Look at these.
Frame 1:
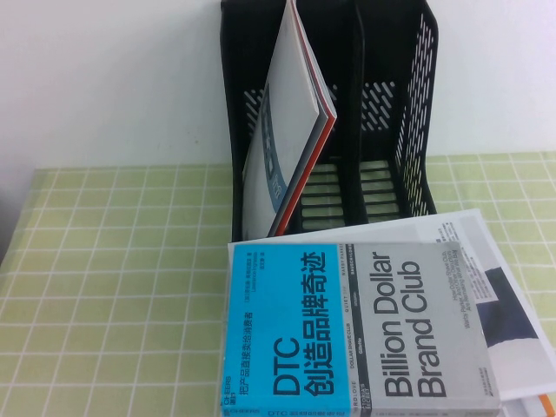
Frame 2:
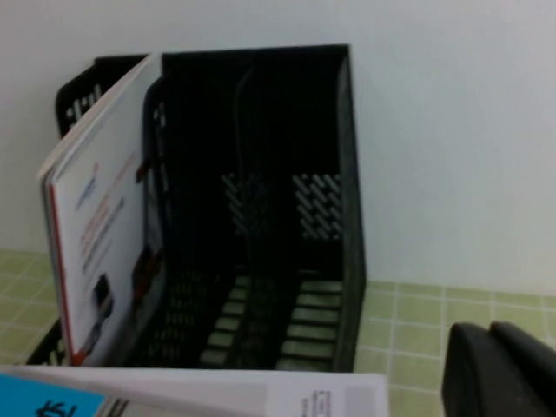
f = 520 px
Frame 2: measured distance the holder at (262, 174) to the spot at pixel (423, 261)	212 millimetres
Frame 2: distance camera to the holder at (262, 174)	497 millimetres
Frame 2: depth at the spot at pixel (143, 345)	498 millimetres
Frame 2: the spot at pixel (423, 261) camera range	575 millimetres
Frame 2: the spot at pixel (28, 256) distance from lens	710 millimetres
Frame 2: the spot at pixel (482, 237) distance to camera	542 millimetres
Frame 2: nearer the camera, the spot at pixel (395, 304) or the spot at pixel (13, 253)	the spot at pixel (395, 304)
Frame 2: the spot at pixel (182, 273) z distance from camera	567 millimetres
